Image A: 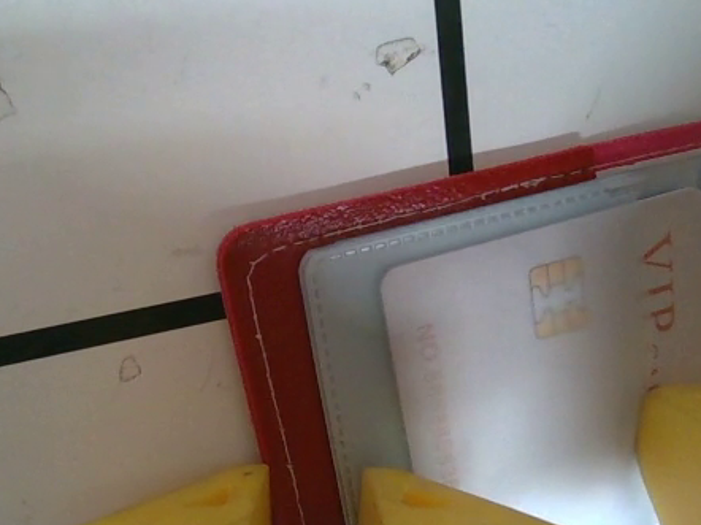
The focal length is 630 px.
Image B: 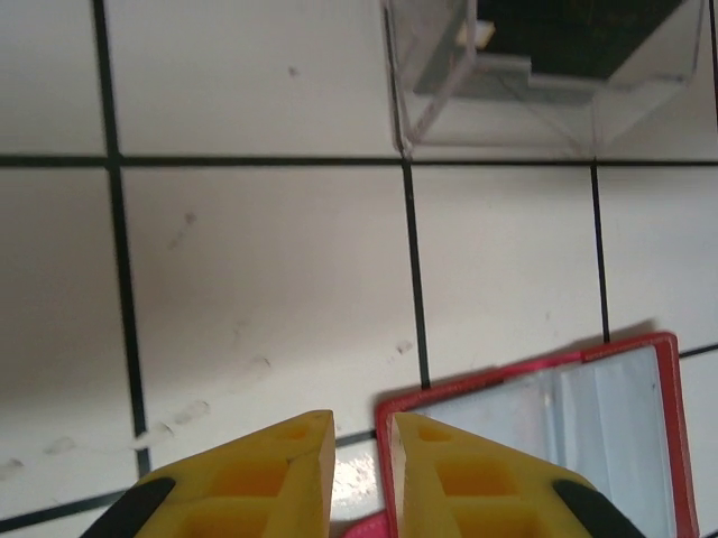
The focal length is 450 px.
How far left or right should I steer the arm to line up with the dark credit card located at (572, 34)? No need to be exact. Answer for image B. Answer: The horizontal offset in the image from the tool tip to the dark credit card located at (572, 34) is 75 millimeters to the right.
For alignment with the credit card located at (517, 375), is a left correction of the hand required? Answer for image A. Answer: Nope.
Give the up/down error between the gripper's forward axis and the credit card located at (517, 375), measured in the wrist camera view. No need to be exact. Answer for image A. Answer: In the eye-in-hand camera, the up/down gap between the gripper's aim and the credit card located at (517, 375) is 17 millimeters up.
